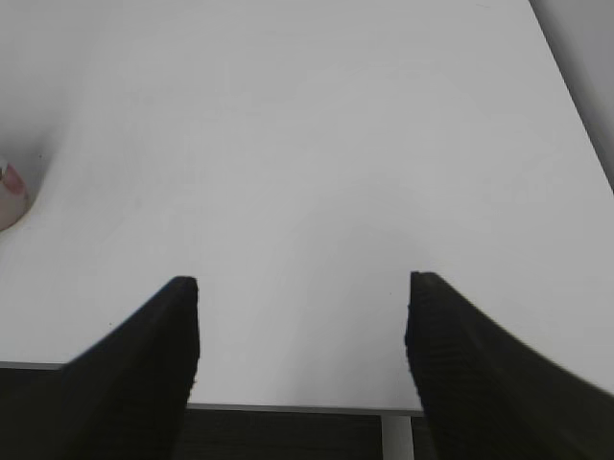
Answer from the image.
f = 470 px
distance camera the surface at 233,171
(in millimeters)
421 millimeters.

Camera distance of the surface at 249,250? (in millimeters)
376 millimeters.

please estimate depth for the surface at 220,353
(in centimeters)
33.1 centimeters.

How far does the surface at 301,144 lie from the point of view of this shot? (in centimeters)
43.8 centimeters.

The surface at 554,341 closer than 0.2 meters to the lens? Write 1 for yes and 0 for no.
0

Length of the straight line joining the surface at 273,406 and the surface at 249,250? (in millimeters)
120 millimeters.

